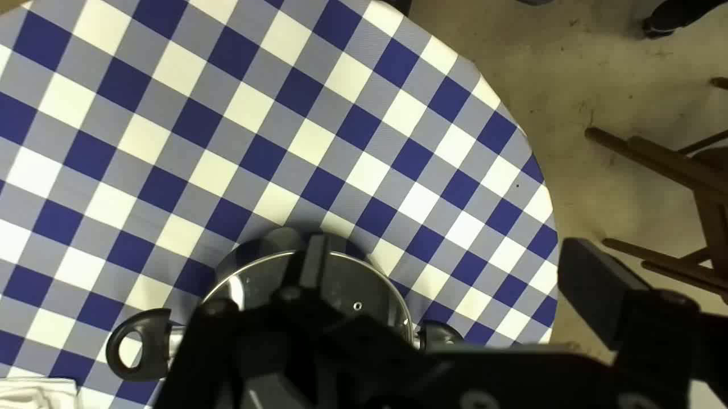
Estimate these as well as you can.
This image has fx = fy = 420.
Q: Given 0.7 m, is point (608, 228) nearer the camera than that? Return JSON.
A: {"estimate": false}
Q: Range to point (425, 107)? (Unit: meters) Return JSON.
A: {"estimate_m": 0.504}
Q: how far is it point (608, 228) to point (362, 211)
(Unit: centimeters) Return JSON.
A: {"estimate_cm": 122.8}
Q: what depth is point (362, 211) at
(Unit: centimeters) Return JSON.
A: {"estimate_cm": 52.8}
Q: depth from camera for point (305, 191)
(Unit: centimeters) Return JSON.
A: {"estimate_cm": 50.4}
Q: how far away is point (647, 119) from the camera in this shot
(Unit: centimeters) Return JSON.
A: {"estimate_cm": 133.3}
